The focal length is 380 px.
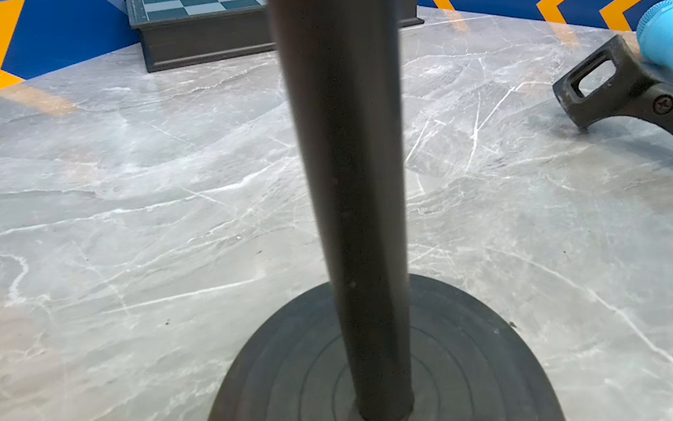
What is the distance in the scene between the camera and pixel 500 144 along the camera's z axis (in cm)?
25.2

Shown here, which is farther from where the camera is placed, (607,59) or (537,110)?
(537,110)

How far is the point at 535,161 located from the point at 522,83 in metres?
0.127

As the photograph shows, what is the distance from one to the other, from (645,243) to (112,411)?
0.240m

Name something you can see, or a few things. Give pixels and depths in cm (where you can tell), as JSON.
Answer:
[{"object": "pole", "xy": [342, 114]}, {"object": "table", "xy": [87, 260], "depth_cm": 19.9}]

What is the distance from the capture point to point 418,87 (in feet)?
1.099

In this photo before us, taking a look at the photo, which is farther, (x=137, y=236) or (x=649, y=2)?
(x=649, y=2)

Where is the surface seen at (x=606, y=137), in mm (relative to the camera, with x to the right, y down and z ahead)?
(190, -48, 248)

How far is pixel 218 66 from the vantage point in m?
0.398

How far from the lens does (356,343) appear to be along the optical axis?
0.083 m

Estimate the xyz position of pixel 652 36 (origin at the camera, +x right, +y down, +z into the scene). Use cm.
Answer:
(28.9, -14.8, 32.3)

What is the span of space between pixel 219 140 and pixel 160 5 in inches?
9.20

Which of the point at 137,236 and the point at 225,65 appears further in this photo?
the point at 225,65

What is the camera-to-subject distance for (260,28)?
41.7cm

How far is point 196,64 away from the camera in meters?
0.409

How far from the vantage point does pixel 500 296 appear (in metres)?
0.156

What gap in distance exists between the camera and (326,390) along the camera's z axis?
0.363 feet

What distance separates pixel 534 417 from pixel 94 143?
0.311 metres
